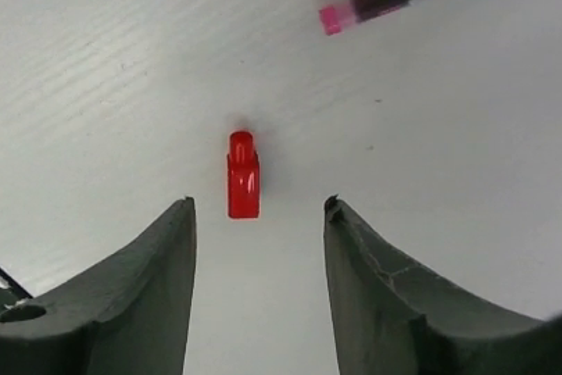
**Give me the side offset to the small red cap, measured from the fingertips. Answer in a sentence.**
The off-center distance of the small red cap from the gripper centerline is 0.3 inches left.

